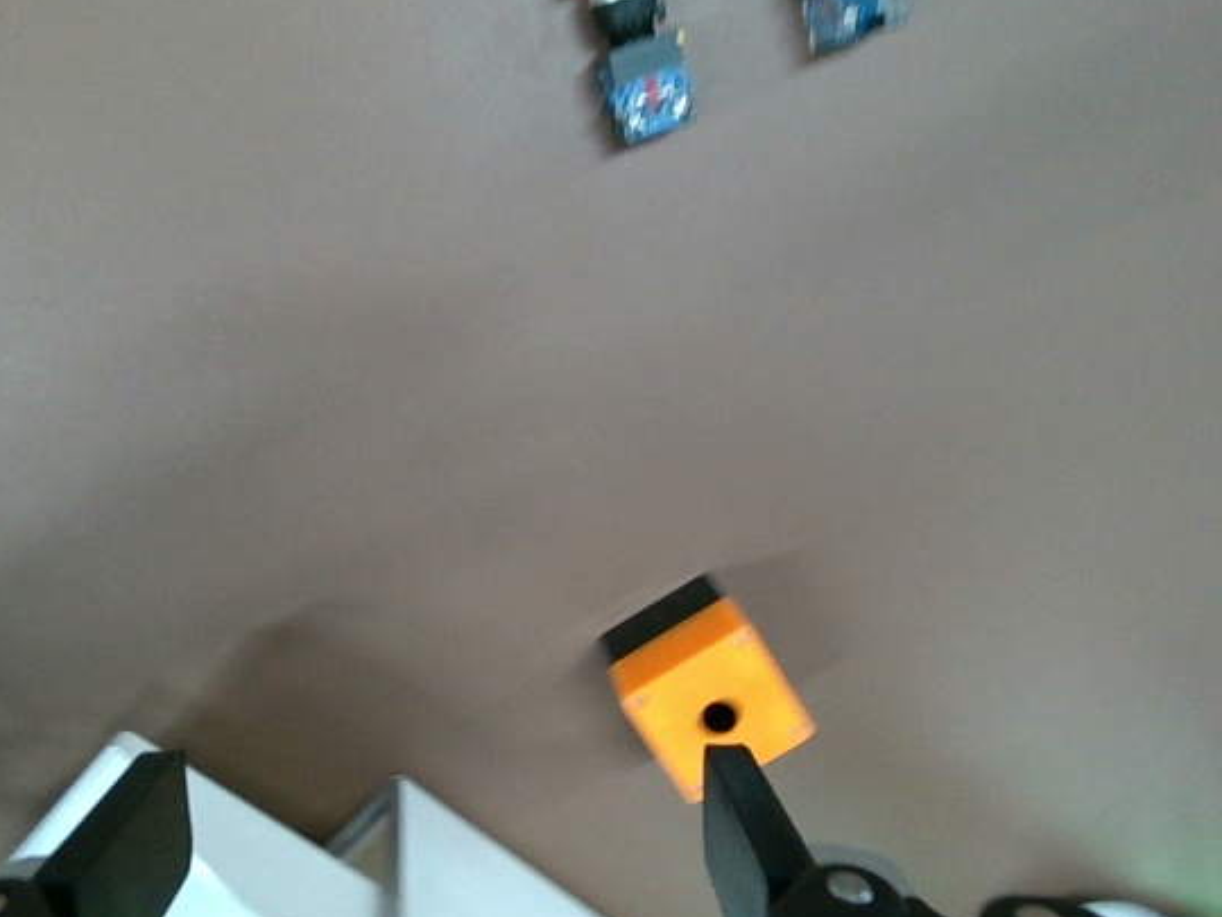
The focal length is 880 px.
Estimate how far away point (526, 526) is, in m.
0.468
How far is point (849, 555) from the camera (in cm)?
49.4
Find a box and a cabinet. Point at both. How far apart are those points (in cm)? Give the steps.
Box: at (707, 689), depth ≈ 43.8 cm
Cabinet: at (340, 895), depth ≈ 41.4 cm
Offset in the image plane ≈ 20.2 cm
Depth offset = 43.8 - 41.4 = 2.4 cm
Straight-line distance = √(offset in the image plane² + depth offset²) = √(20.2² + 2.4²) = 20.3 cm
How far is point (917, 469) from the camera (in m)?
0.481
